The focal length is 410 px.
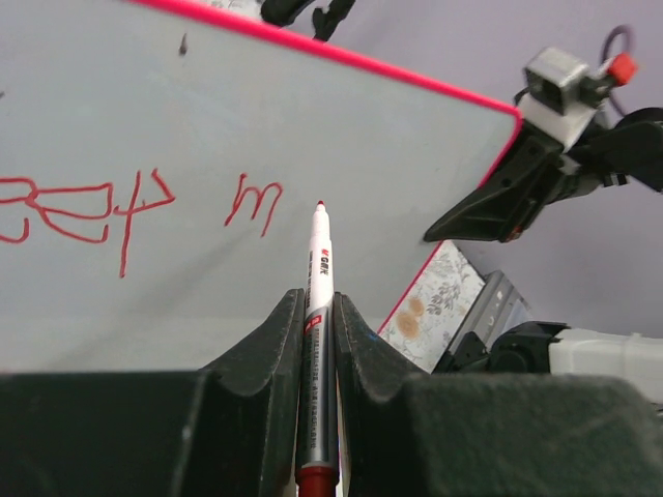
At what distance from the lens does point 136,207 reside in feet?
0.609

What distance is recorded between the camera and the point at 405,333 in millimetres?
536

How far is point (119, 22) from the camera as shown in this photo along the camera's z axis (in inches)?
5.40

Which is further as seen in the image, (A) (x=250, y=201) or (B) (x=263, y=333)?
(A) (x=250, y=201)

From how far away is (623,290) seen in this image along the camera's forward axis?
0.650 metres

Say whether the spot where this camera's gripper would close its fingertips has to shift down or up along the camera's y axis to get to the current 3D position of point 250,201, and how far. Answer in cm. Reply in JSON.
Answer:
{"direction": "up", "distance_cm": 4.6}

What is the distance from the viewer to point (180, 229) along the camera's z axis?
0.680 feet

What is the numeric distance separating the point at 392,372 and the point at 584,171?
0.397 metres

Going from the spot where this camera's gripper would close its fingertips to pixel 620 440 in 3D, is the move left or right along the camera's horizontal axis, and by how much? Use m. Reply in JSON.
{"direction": "right", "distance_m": 0.024}

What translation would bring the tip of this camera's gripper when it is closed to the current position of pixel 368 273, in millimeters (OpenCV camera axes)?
(39, 0, 196)

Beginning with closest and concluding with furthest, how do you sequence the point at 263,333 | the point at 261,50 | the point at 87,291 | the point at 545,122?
the point at 263,333
the point at 261,50
the point at 87,291
the point at 545,122

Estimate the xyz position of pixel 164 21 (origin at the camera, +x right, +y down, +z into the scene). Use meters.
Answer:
(-0.057, -0.082, 0.143)

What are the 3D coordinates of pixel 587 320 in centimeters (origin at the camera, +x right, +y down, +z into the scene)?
(46.3, 11.9, 70.4)

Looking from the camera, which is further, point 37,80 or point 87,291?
point 87,291

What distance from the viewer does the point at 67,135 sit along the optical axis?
15.1 cm

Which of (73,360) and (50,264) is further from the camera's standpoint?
(73,360)

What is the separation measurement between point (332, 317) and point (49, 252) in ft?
0.439

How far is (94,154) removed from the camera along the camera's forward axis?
6.31 inches

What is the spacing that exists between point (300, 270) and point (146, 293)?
0.343 feet

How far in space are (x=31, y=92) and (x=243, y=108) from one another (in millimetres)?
79

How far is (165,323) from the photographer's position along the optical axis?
247 mm

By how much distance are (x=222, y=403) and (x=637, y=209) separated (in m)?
0.731

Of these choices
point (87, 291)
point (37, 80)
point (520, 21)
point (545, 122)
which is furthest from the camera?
point (520, 21)

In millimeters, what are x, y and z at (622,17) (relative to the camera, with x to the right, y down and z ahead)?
(381, -300, 513)

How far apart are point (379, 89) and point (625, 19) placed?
0.506m

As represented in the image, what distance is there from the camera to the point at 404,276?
387 mm

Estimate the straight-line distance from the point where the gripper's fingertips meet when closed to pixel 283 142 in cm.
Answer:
9.5
